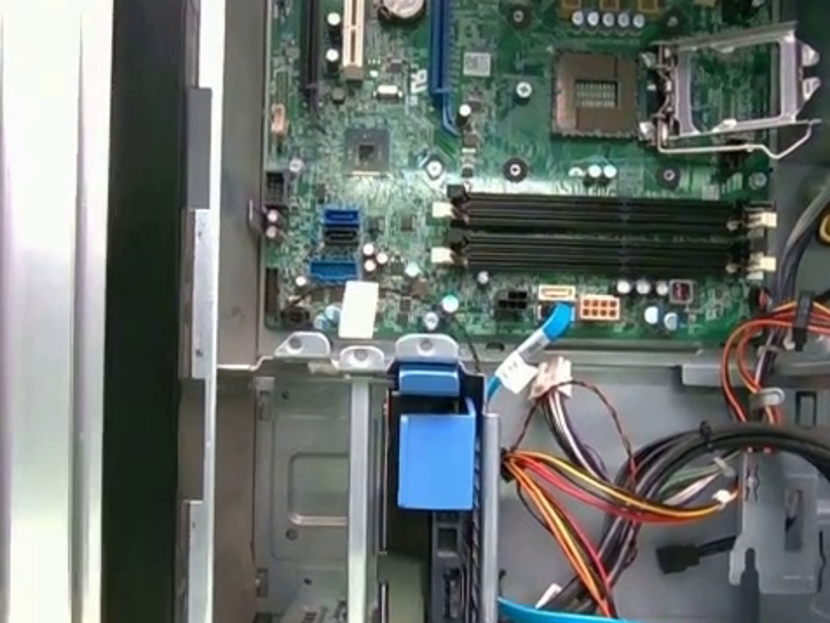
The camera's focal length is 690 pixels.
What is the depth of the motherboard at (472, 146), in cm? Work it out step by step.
Physical span ≈ 24.4 cm
Edges: (266, 143), (770, 152)
Apparent span = √((770 - 266)² + (152 - 143)²) = 504 px
Depth = focal length · physical span / apparent span = 690 · 24.4 / 504 = 33.4 cm
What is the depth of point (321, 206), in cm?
33.0
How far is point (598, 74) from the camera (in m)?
0.331
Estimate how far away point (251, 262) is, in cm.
31.8
